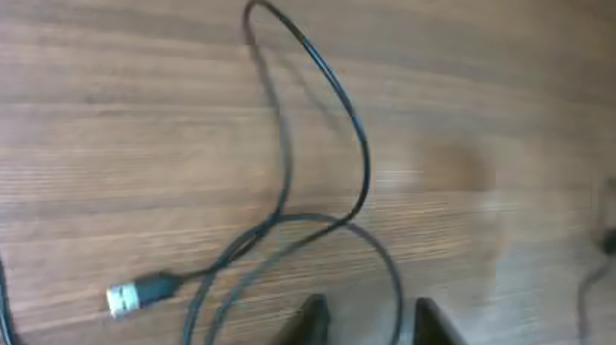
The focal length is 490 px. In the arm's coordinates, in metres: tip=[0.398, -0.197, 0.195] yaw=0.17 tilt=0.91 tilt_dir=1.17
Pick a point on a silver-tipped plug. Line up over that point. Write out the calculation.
Silver-tipped plug: at (131, 297)
Where the gripper would land: (155, 294)
Error right in the picture ≈ -0.011 m
Error up in the picture ≈ -0.002 m
Picture right, in the arm's axes = (cos(yaw), sin(yaw)) = (cos(0.17), sin(0.17)) = (0.986, 0.169)
Picture up, in the arm's axes = (-sin(yaw), cos(yaw)) = (-0.169, 0.986)
Move = error right × picture right + error up × picture up = -0.011 × (0.986, 0.169) + (-0.002) × (-0.169, 0.986) = (-0.011, -0.004) m
New position = tip + move = (0.398, -0.197) + (-0.011, -0.004) = (0.387, -0.201) m
Distance to move = √((-0.011)² + (-0.004)²) = 0.012 m
Lined up before the move (within 0.02 m)? 0.012 < 0.02, so yes
